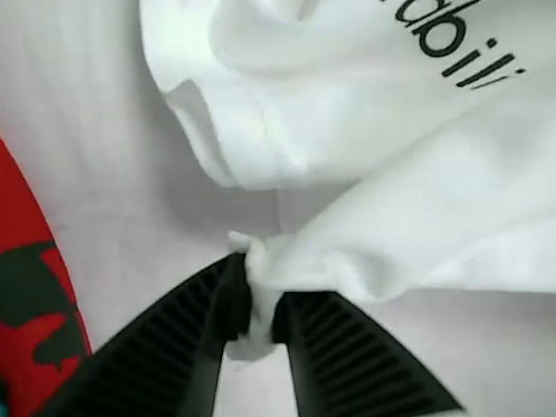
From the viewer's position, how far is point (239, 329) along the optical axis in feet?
0.408

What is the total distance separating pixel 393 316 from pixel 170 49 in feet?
0.318

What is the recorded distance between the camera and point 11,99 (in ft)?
0.519

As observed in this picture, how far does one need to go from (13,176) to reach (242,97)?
6.9cm

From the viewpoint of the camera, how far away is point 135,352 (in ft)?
0.315

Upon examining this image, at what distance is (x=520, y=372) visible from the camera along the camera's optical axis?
160mm

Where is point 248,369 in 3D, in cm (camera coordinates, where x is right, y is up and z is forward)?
(-0.9, -5.0, 17.1)

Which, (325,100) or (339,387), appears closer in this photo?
(339,387)

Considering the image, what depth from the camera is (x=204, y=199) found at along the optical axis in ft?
0.515

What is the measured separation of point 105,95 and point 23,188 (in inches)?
1.36

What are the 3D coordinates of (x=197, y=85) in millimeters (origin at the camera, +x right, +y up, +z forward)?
(-19, 29, 129)

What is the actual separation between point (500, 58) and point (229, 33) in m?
0.067

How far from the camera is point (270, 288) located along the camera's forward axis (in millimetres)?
121

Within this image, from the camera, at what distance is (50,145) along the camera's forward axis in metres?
0.161

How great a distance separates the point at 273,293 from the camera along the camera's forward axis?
0.399 feet

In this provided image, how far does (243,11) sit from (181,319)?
0.074m

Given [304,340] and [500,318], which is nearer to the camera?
[304,340]

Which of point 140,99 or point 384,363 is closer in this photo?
point 384,363

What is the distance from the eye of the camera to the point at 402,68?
136 millimetres

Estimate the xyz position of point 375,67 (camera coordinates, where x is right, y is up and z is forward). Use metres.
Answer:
(0.024, 0.036, 0.136)

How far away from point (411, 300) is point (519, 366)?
1.44 inches
